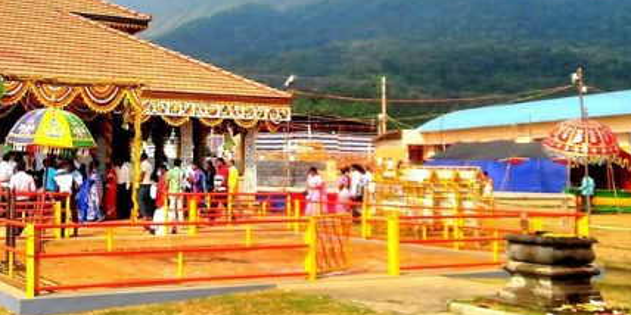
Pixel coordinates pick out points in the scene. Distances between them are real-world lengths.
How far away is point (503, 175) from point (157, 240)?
2181 centimetres

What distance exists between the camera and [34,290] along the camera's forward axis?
872cm

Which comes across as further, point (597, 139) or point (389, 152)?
point (389, 152)

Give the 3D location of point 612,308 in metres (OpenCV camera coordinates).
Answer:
(2.93, 1.49, 8.52)

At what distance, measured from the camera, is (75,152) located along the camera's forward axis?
2042 centimetres

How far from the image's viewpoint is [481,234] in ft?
60.3

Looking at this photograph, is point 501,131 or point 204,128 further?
point 501,131

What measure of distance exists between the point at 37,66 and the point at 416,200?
33.9 ft

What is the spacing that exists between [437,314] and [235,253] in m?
6.11

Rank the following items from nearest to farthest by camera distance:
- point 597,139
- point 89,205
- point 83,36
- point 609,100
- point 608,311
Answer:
1. point 608,311
2. point 89,205
3. point 597,139
4. point 83,36
5. point 609,100

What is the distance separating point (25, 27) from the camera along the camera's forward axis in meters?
23.4

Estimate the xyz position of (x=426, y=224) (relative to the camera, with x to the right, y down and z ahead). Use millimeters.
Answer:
(2314, 1403, 17631)

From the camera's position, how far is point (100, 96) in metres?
15.6

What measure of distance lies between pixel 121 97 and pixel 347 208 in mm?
7511

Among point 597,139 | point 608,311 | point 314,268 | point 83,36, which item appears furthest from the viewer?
point 83,36

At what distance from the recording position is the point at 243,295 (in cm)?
974

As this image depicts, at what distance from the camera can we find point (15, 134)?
12.4 meters

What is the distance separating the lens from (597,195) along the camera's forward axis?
105 ft

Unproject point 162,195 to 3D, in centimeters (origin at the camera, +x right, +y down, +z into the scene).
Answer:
(-298, 74, 1596)

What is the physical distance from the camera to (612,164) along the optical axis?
34.9 metres

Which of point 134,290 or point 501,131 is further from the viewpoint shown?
point 501,131

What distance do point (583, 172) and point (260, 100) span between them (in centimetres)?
1732

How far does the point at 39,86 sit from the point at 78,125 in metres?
2.34
